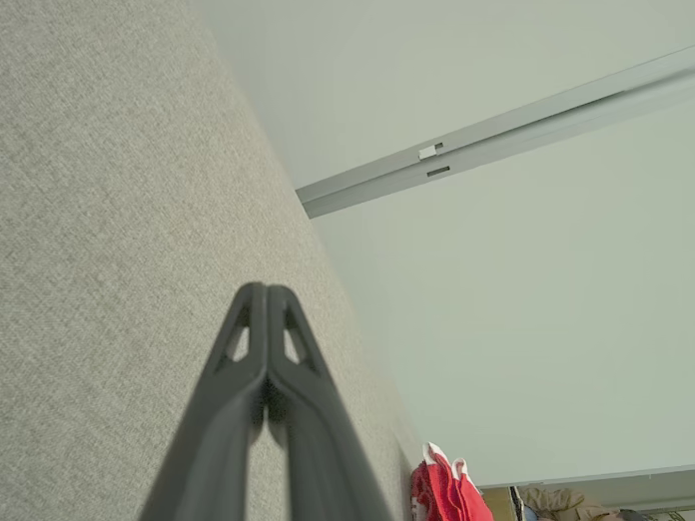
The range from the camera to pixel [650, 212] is 0.82 m.
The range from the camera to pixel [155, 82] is 0.25 m.
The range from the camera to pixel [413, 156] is 0.76 m.
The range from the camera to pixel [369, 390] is 0.47 m.
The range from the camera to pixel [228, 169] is 0.31 m.
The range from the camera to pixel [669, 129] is 0.75 m.
